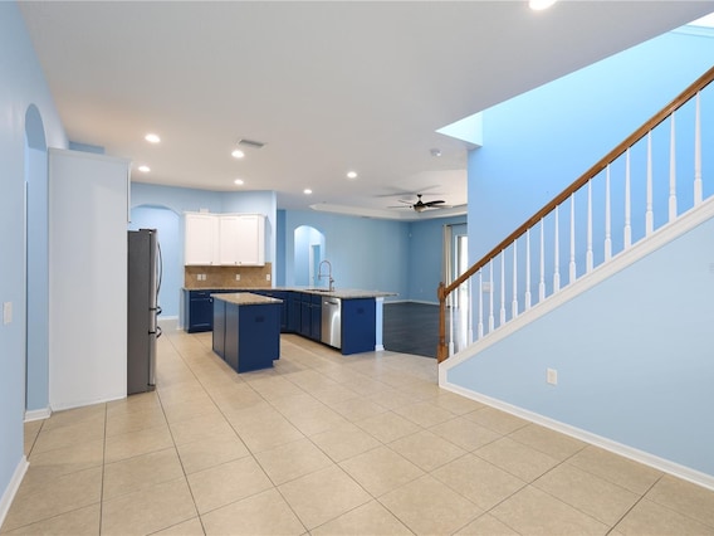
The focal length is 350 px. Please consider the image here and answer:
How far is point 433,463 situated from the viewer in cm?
240

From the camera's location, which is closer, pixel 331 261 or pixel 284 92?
pixel 284 92

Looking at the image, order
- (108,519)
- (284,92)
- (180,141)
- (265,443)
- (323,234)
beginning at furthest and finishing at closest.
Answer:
1. (323,234)
2. (180,141)
3. (284,92)
4. (265,443)
5. (108,519)

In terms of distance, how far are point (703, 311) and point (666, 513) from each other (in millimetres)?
1195

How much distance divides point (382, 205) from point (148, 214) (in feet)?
19.5

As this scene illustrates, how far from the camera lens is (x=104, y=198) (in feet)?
10.9

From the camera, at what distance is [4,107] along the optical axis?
1.92m

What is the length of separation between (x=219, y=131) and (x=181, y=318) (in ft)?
14.2

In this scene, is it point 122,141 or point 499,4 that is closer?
point 499,4

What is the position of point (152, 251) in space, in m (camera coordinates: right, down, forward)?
(-2.20, -0.18, 3.73)

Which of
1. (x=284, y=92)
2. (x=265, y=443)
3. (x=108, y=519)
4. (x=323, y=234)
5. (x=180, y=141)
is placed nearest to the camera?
(x=108, y=519)

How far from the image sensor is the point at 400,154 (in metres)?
4.99

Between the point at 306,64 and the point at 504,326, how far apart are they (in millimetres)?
2838

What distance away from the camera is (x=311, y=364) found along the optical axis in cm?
478

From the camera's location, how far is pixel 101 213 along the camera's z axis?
3.30 metres

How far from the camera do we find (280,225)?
32.7 feet

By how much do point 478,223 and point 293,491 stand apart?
371 cm

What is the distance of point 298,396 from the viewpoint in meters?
3.59

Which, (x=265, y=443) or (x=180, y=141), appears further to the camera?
(x=180, y=141)

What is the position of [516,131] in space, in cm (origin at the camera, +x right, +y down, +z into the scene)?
(191, -164, 425)

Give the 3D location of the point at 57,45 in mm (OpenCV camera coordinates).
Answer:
(-2196, -1623, 2530)

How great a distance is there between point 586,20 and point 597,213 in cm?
194

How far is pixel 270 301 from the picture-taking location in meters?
4.50
